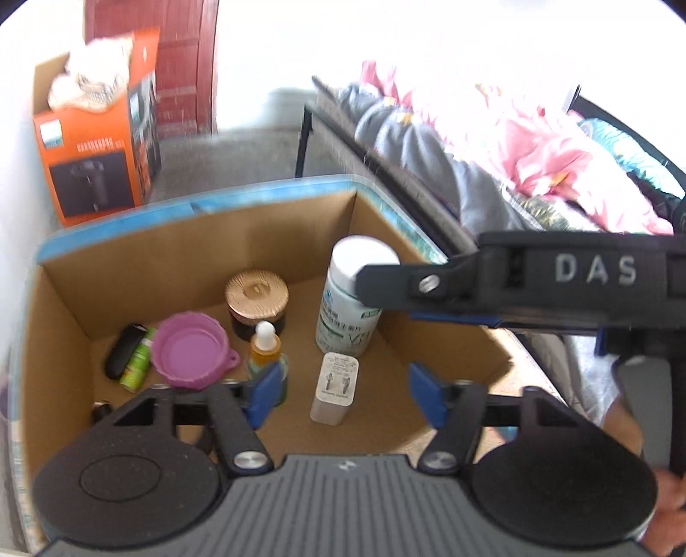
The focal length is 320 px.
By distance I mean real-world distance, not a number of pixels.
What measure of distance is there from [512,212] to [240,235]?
399mm

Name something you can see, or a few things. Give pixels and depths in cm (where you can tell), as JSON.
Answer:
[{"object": "purple lid-like dish", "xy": [191, 349], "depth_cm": 26.0}, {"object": "small green tube", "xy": [138, 364], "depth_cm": 23.1}, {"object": "open cardboard box", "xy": [64, 309]}, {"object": "tall bottle", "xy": [345, 317], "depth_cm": 24.8}, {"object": "gold lid", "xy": [257, 300], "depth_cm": 27.1}, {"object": "white charger", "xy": [335, 387], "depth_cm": 22.3}]

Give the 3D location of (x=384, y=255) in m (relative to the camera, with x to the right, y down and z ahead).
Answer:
(0.030, -0.028, 0.241)

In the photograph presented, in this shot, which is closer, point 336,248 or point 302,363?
point 336,248

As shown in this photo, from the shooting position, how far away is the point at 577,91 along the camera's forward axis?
1.511 m

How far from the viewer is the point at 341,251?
235 millimetres

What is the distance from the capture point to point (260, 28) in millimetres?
1267

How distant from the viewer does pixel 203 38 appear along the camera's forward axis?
46.71 inches

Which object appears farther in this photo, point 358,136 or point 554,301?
point 358,136

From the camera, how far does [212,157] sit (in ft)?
4.788

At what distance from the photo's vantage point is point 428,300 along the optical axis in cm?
10.9

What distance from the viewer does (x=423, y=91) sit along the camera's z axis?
0.724 meters

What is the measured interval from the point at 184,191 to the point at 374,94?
909 millimetres

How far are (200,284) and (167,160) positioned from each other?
1.526m

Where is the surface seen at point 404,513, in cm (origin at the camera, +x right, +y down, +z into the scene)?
(1.1, 3.8, 4.5)

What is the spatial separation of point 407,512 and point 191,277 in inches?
10.88

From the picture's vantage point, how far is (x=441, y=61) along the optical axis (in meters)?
1.752

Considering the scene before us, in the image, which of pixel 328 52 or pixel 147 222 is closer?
pixel 147 222
